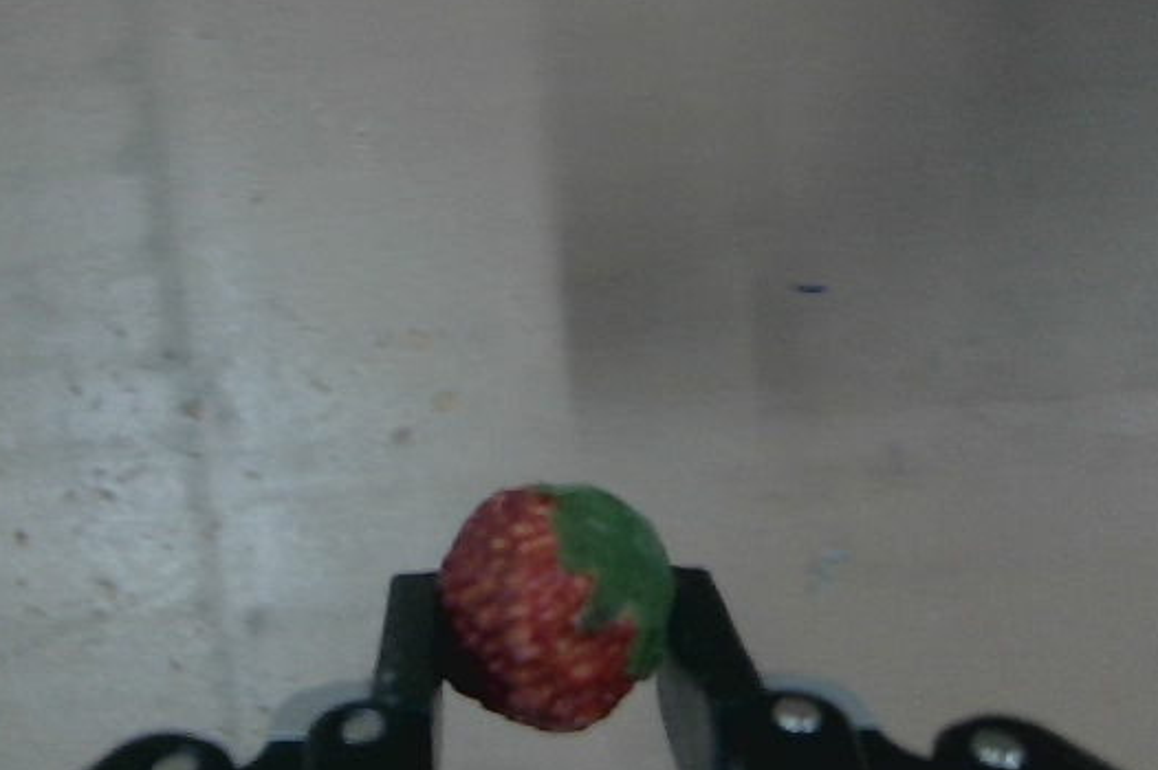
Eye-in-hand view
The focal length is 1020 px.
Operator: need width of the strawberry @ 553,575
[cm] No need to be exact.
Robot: 3
